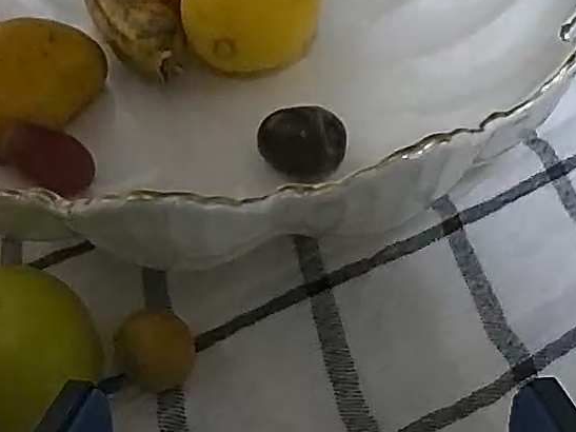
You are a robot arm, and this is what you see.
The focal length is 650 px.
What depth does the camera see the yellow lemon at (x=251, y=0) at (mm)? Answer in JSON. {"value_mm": 233}
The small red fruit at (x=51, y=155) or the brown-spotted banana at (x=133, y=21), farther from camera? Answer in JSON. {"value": "brown-spotted banana"}
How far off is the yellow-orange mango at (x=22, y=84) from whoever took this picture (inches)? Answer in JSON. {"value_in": 8.1}
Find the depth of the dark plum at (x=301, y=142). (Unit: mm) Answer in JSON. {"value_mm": 209}
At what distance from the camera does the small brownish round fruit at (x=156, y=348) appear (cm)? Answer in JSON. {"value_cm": 16.6}
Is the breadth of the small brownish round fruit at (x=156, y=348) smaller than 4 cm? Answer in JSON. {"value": true}
